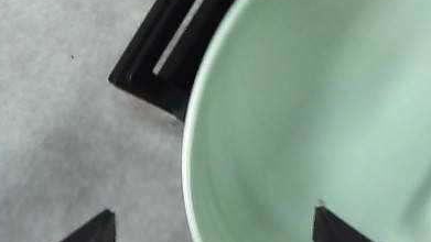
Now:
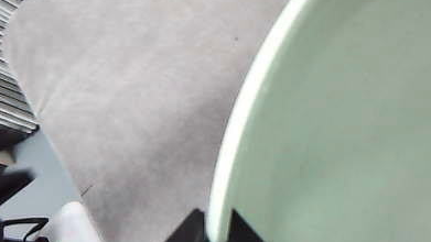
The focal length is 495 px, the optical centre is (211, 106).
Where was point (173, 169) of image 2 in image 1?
[22, 216]
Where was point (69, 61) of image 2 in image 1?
out of view
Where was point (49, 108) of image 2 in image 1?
out of view
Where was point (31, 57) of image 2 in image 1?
out of view
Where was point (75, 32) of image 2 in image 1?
out of view
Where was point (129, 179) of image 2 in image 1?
out of view
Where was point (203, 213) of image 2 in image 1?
on the gripper
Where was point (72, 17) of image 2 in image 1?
out of view
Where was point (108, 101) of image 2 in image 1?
out of view
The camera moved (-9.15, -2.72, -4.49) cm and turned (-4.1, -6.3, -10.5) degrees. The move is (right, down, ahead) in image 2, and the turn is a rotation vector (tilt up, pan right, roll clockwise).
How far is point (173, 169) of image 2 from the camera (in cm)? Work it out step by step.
Same point in image 1: (22, 216)
Lens distortion: small
Without the rotation = (22, 216) rotated by (4.1, 6.3, 10.5) degrees = (71, 147)
Disparity in x = 71 - 173 = -102 px
Pixels from centre = 71 - 211 = -140 px
Depth = (focal length * move right - pixels from centre * move ahead) / disparity = (495 * (-9.15) - (-140) * (-4.49)) / (-102) = (-4529.25 - 628.6) / (-102) = -5157.85 / (-102) = 50.6 cm
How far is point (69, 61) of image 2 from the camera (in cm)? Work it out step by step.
Same point in image 1: out of view, so can't triangulate
Depth ≈ 64.0 cm
